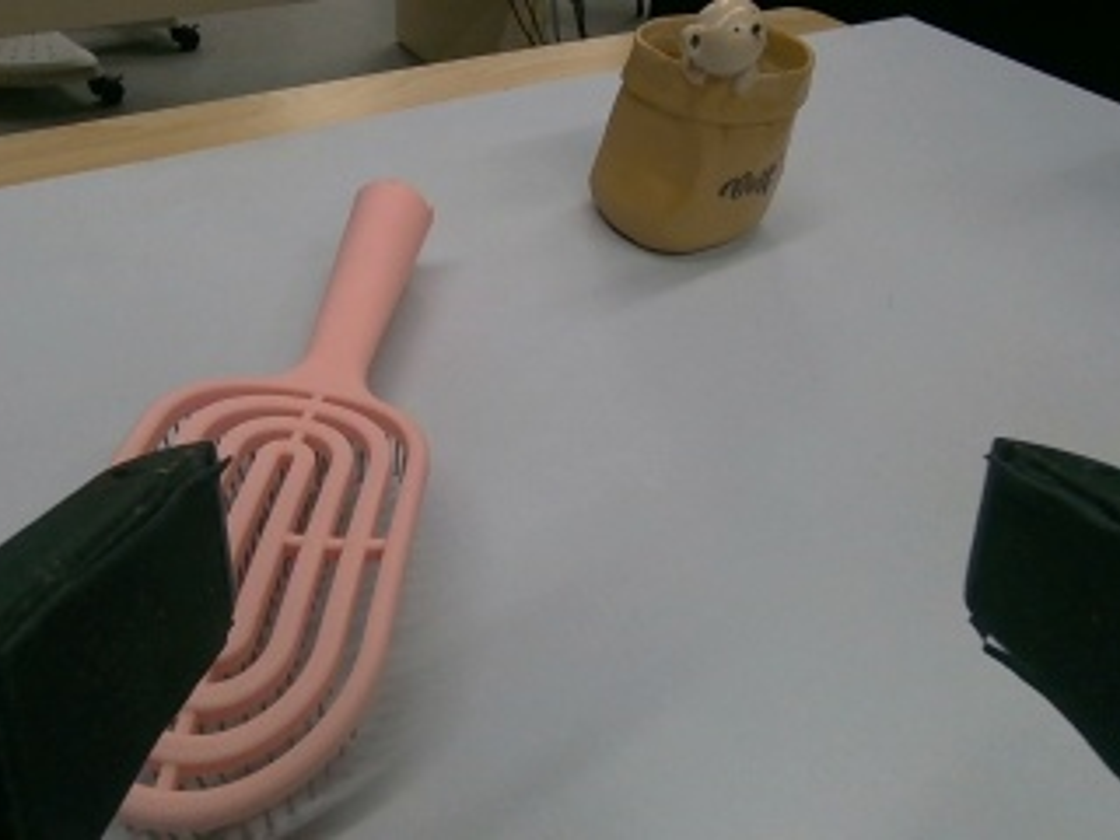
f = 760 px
Which way must the camera pan, left or right, for the pink plastic hairbrush to arrive at the middle of the frame?
Answer: left
If a tool must reach the pink plastic hairbrush from the side facing the tan cup, is that left or right, from the camera's view?
Answer: right
Discarding the one that sits lower in the picture, which of the tan cup or the pink plastic hairbrush is kept?
Answer: the tan cup
In a coordinate system for this image where y increases upward, would the pink plastic hairbrush get a lower y value than the tan cup?
Answer: yes
If a sensor reports each object's distance from the lens in meters, which reading would be lower, the pink plastic hairbrush or the tan cup?
Answer: the pink plastic hairbrush
